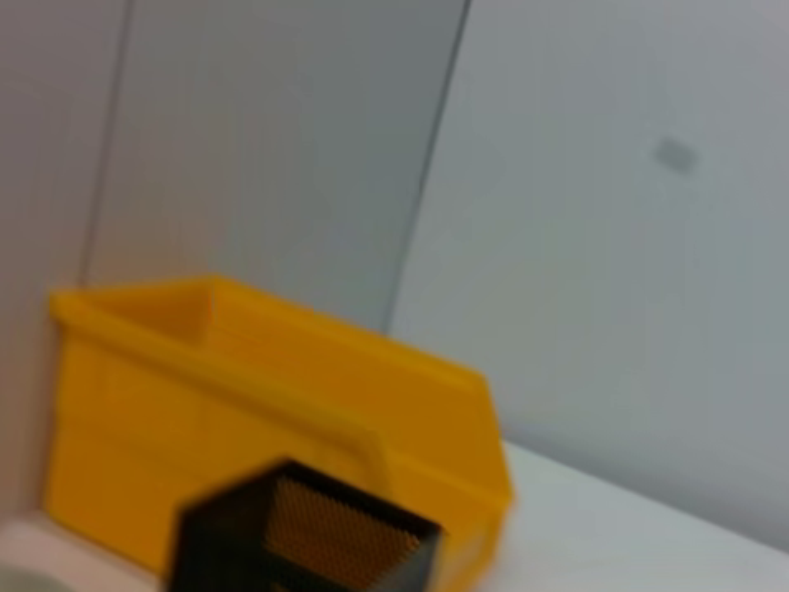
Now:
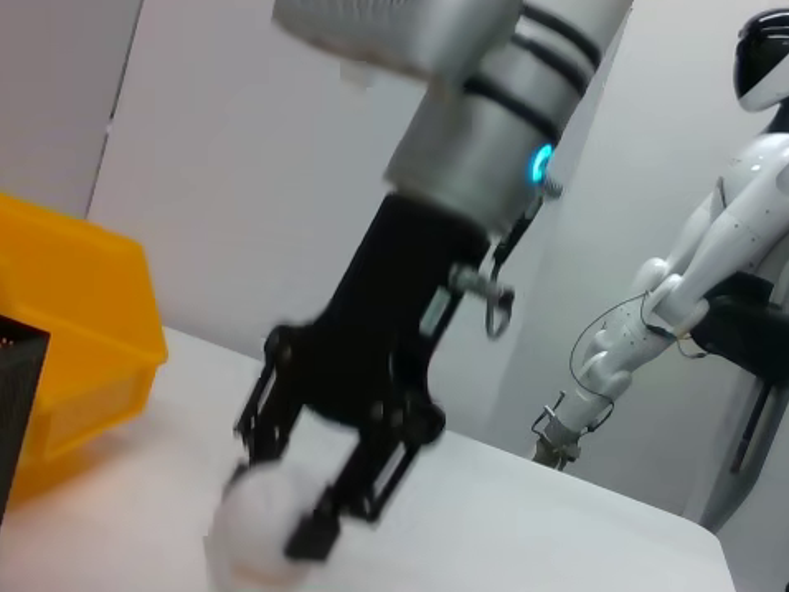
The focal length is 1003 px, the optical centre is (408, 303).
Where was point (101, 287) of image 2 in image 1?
[450, 427]
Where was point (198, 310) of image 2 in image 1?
[507, 412]
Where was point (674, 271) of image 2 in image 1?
out of view
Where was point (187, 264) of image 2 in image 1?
[495, 364]
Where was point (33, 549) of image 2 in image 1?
out of view
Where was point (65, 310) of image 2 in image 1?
[412, 450]
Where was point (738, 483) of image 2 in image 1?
out of view
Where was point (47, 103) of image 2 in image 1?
[367, 212]
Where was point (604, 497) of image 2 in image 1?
out of view
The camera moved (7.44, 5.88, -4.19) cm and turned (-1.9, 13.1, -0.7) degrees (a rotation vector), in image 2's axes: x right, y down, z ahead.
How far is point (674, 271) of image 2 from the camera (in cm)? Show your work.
Match in image 1: out of view, so can't triangulate
Estimated depth ≈ 209.4 cm
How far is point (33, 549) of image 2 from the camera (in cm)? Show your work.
Match in image 1: out of view, so can't triangulate
Estimated depth ≈ 46.1 cm
